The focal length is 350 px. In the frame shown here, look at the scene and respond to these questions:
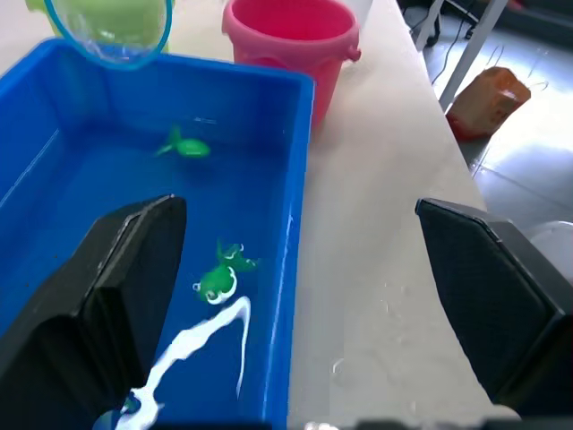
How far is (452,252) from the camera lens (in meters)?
0.084

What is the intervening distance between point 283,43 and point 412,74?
26.9cm

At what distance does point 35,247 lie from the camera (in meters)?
0.220

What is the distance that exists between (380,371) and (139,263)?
18.2 centimetres

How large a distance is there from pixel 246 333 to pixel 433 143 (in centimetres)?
27.9

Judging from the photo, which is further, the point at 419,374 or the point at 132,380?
the point at 419,374

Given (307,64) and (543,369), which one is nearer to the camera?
(543,369)

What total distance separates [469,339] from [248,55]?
26.0 centimetres

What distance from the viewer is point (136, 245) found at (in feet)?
0.216

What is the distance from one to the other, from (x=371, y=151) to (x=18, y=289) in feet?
0.977

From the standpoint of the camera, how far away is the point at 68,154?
0.860 feet

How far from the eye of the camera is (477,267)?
0.074 metres

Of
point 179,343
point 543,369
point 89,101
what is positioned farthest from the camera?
point 89,101

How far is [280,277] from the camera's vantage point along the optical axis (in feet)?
0.547

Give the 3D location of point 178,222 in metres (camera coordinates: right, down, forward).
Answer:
(-0.028, 0.002, 0.093)

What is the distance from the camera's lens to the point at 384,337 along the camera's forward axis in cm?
21.9

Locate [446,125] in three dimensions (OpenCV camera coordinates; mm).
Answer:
(178, -98, 390)

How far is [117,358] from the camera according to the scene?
0.065 metres

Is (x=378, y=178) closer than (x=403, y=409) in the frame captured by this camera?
No

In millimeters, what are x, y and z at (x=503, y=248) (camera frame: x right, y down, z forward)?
(42, 7, 67)

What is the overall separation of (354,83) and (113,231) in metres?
0.418

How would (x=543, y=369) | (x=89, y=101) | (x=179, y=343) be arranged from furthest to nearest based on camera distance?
(x=89, y=101), (x=179, y=343), (x=543, y=369)

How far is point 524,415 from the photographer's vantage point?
64 millimetres
